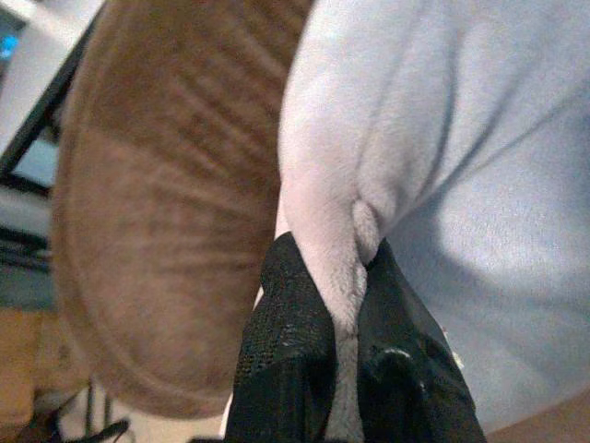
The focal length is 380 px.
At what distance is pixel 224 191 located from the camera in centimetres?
54.7

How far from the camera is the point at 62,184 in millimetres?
508

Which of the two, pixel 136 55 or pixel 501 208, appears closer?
pixel 501 208

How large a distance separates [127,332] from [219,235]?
0.571 feet

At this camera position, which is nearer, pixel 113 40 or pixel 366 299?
pixel 366 299

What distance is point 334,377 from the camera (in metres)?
0.061

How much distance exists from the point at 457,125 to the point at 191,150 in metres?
0.469

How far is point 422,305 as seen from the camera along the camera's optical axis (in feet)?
0.215

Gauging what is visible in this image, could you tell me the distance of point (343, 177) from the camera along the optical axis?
0.073 metres

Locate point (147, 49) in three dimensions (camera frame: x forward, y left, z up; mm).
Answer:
(472, 193, 217)

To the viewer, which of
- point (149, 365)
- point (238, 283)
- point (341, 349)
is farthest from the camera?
point (238, 283)

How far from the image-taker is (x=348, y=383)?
0.202 ft

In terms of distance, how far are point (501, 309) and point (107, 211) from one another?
49.7 cm

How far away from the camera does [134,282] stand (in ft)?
1.582

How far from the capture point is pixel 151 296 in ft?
1.592

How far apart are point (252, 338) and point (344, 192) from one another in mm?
31

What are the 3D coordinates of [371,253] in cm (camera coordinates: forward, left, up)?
(6.9, -1.3, -0.6)

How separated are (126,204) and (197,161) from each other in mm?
110

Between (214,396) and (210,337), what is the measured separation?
0.079 meters

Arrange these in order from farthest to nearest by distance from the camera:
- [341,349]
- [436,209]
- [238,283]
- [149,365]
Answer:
[238,283], [149,365], [436,209], [341,349]

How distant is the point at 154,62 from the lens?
18.72 inches

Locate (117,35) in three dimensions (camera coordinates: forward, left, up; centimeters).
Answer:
(47.9, 23.5, 23.9)

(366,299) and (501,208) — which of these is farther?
(501,208)
